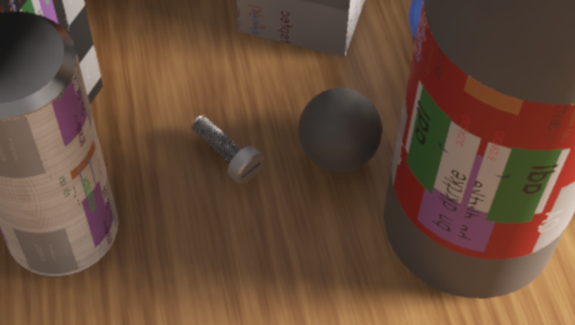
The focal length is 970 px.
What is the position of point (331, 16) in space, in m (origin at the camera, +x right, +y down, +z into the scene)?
(0.024, -0.079, 0.522)

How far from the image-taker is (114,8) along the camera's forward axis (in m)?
0.56

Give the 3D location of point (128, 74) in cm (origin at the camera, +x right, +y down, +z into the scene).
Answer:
(-8.7, -4.8, 53.7)

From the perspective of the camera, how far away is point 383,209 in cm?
49.2

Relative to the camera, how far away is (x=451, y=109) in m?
0.36

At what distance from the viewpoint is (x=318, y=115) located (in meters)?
0.48

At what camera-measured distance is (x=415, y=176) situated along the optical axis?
41.7 centimetres

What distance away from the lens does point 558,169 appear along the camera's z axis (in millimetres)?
373

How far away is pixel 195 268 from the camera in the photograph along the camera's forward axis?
47.2 centimetres

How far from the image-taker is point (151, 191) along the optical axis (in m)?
0.50

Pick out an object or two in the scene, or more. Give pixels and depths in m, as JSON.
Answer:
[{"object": "ball", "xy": [340, 130], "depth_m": 0.471}, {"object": "can", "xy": [30, 138], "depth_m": 0.372}]

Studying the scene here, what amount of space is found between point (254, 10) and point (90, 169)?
6.36 inches
